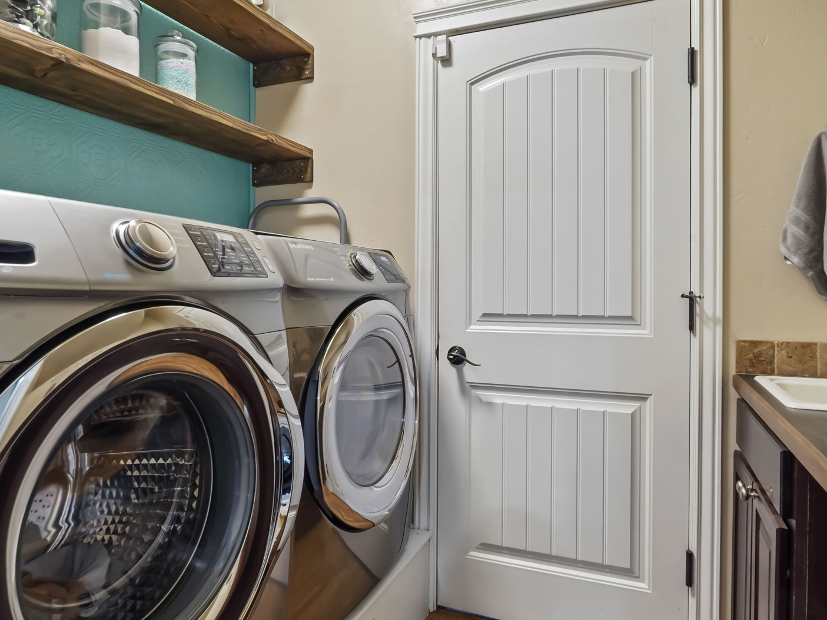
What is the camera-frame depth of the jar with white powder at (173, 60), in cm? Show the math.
Edges: (177, 30), (175, 92)
True span parallel to the image plane ≈ 18.7 cm
Span in pixels = √((177 - 175)² + (92 - 30)²) = 62 px
Focal length ≈ 540 px
Depth = focal length · true span / span in pixels = 540 · 18.7 / 62 = 162.9 cm
